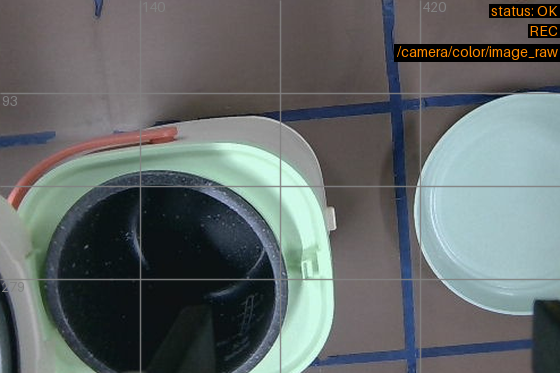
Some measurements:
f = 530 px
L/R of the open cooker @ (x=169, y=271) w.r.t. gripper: left
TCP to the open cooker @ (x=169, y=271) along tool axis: 22.1 centimetres
